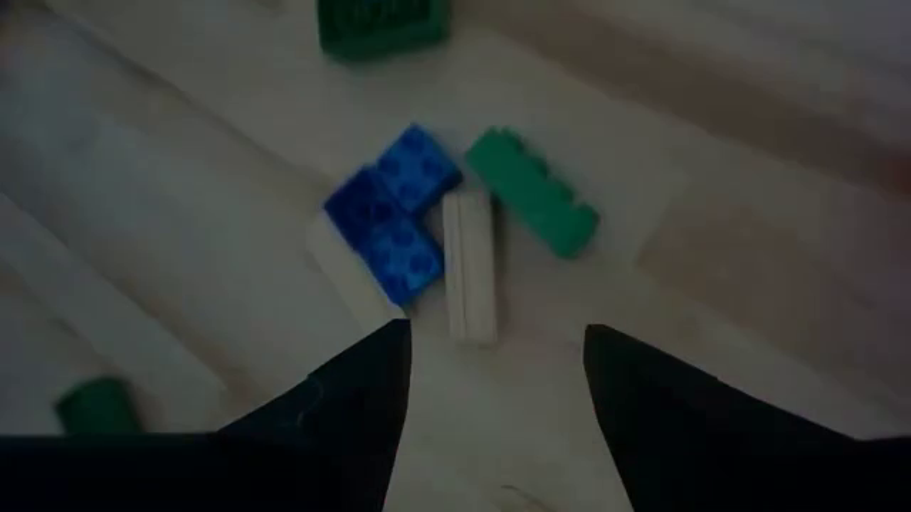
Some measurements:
Prompt: What's the depth of the blue brick at (392, 214) in this frame? Round it. Don't use digits.
Response: nine inches

Prompt: Measure the width of the tan wooden block at (470, 268) from the image. Round it. Don't use digits.
Response: one inch

Prompt: The green brick at (530, 194) — depth? Round it. Don't use digits.
Response: eight inches

Prompt: What's the grasp width for the green brick at (530, 194)? Round it. Don't use digits.
Response: one inch

Prompt: What's your best estimate of how long the tan wooden block at (470, 268) is? Round it. Don't use digits.
Response: three inches

Prompt: How long would a straight line from the tan wooden block at (470, 268) to the blue brick at (392, 214) be? Round it. Don't use digits.
Response: two inches

